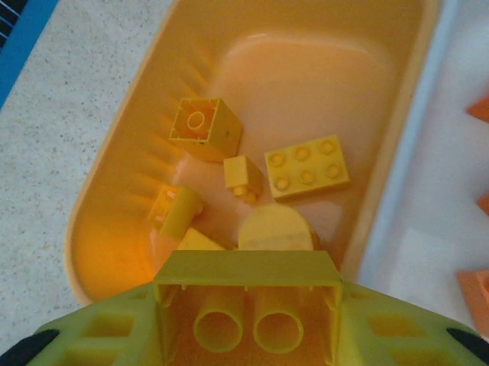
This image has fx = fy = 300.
If I'm the end effector, what's the offset to the small yellow plastic brick at pixel 206,130 from my fingertips? No need to be exact.
Left by 3 centimetres, up by 2 centimetres, forward by 13 centimetres
